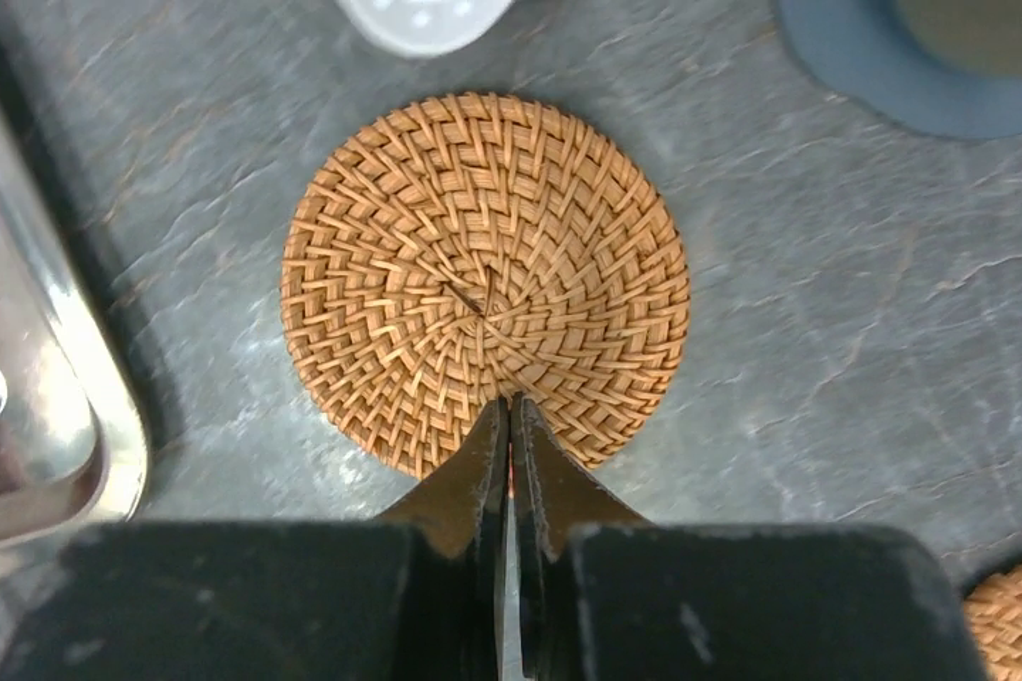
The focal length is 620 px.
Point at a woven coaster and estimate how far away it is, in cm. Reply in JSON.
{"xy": [484, 273], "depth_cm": 14.2}
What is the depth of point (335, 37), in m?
0.138
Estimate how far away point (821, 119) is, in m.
0.141
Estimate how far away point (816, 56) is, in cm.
13.7
